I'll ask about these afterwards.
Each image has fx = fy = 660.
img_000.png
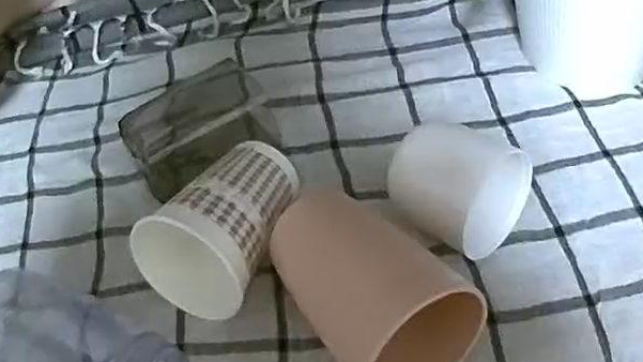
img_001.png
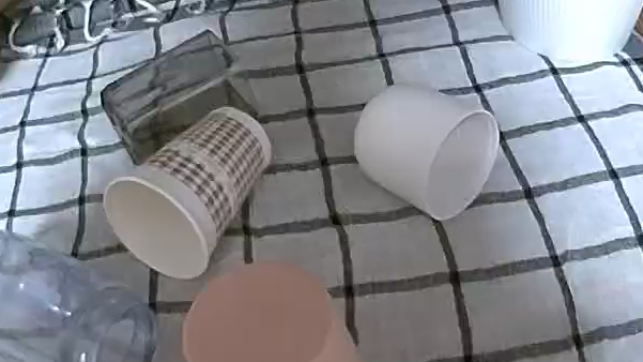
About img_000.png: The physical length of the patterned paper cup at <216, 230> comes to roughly 10.8 cm.
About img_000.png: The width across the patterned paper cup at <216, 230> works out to 6.1 cm.
